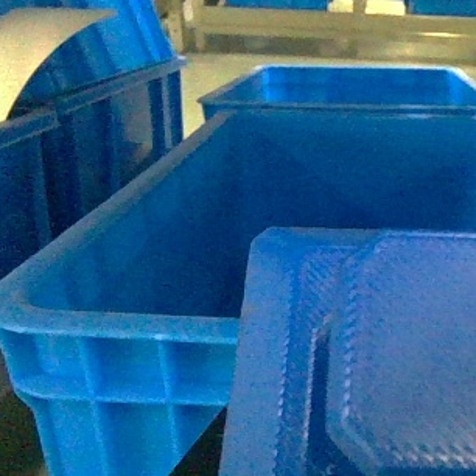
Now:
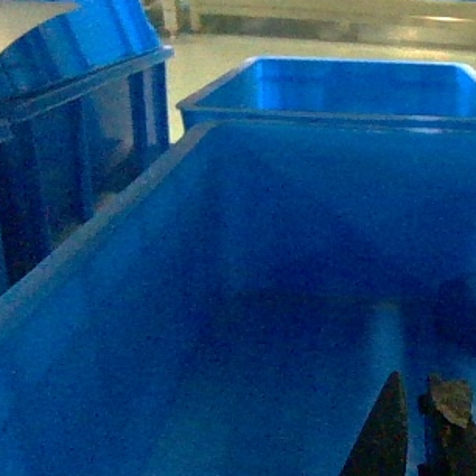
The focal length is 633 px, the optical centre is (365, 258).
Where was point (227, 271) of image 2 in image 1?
[244, 244]
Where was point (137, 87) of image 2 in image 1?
[156, 93]
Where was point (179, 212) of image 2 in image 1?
[207, 180]
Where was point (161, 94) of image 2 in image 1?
[176, 100]
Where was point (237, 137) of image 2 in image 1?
[252, 124]
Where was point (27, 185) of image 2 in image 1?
[67, 171]
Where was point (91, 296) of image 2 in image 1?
[147, 227]
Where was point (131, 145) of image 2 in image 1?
[150, 147]
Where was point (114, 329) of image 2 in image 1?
[162, 260]
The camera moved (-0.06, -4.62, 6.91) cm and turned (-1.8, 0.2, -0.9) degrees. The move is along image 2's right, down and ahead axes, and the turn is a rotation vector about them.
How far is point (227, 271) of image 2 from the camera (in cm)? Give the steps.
Match in image 1: (244, 244)
Lens distortion: small
Corrected for the turn = (244, 244) rotated by (1.8, -0.2, 0.9) degrees = (242, 222)
Disparity in y = 222 − 271 = -49 px
Pixels from centre = 222 − 258 = -36 px
Depth = (focal length × move down − pixels from centre × move ahead) / disparity = (633 × (-4.62) − (-36) × 6.91) / (-49) = (-2924.46 − (-248.76)) / (-49) = -2675.7 / (-49) = 54.6 cm
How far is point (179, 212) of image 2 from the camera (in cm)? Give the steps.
Match in image 1: (207, 180)
Lens distortion: small
Corrected for the turn = (207, 180) rotated by (1.8, -0.2, 0.9) degrees = (205, 157)
Disparity in y = 157 − 212 = -55 px
Pixels from centre = 157 − 258 = -101 px
Depth = (focal length × move down − pixels from centre × move ahead) / disparity = (633 × (-4.62) − (-101) × 6.91) / (-55) = (-2924.46 − (-697.91)) / (-55) = -2226.55 / (-55) = 40.5 cm
